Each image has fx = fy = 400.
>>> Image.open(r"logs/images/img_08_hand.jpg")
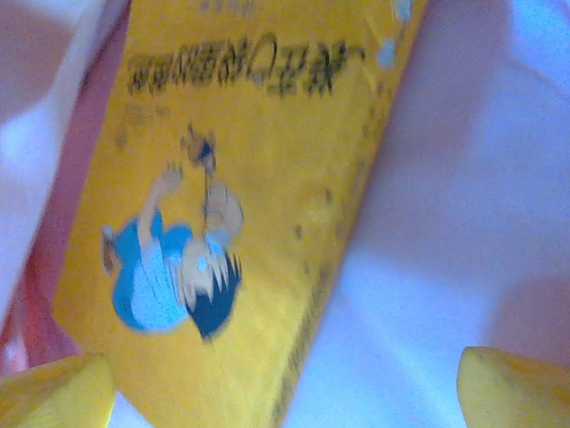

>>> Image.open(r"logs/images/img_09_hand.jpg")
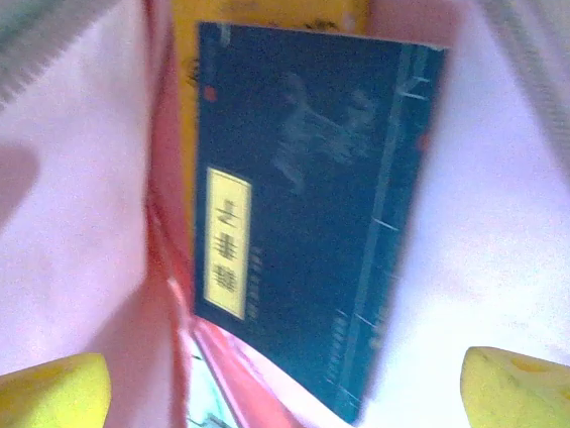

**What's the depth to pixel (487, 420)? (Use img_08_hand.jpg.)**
81mm.

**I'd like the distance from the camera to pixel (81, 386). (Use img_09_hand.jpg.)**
80mm.

